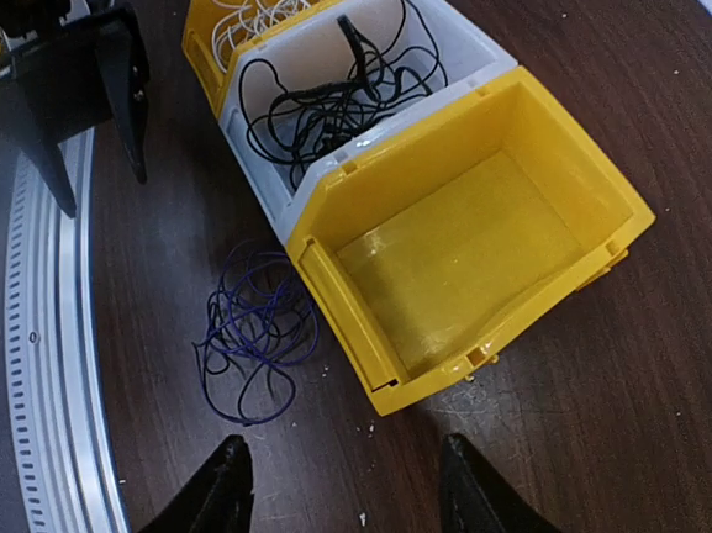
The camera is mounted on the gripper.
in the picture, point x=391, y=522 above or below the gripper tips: Below.
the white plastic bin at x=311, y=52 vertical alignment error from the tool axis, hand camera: Up: 9.4 cm.
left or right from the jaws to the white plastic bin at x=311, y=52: Left.
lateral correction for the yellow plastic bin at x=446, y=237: Right.
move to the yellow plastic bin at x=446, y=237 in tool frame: Right: 7.0 cm, down: 2.5 cm and forward: 18.7 cm.
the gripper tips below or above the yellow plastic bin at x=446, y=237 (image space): Below.
